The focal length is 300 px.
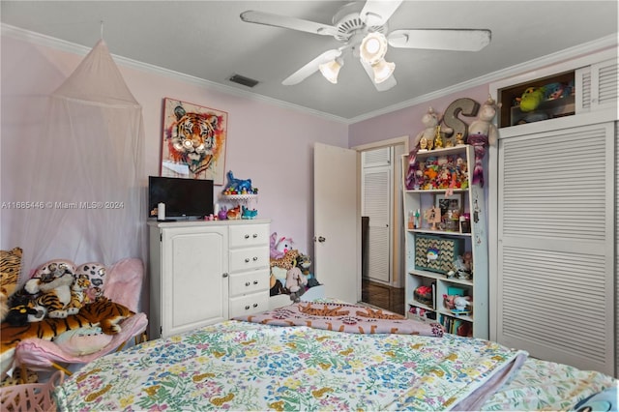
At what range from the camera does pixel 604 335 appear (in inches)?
83.8

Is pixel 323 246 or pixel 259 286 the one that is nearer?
pixel 259 286

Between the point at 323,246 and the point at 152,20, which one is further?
the point at 323,246

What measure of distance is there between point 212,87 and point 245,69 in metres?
0.52

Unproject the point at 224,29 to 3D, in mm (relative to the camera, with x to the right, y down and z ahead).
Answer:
(-585, -1220, 2070)

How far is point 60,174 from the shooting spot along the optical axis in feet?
6.42

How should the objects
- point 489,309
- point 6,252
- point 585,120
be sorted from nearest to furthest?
point 6,252 < point 585,120 < point 489,309

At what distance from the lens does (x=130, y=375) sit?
46.7 inches

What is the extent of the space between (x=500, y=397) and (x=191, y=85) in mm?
3164

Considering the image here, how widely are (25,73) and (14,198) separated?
882mm

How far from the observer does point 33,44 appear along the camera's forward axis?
2143 millimetres

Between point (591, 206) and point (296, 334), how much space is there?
2317mm

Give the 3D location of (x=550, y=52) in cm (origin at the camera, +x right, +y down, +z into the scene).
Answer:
(191, -121, 237)

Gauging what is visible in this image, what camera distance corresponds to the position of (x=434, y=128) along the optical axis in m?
3.09

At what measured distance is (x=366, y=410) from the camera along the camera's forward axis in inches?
40.2

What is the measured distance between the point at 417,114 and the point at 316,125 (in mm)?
1249

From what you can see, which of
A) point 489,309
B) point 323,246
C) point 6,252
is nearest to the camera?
point 6,252

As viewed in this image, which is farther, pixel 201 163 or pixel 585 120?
pixel 201 163

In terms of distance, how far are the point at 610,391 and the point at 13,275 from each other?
293 centimetres

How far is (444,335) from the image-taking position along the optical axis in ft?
5.41

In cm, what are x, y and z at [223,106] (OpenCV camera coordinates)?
(-89, -103, 310)

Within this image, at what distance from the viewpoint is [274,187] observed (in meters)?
3.50

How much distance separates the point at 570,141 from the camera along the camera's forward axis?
229 cm
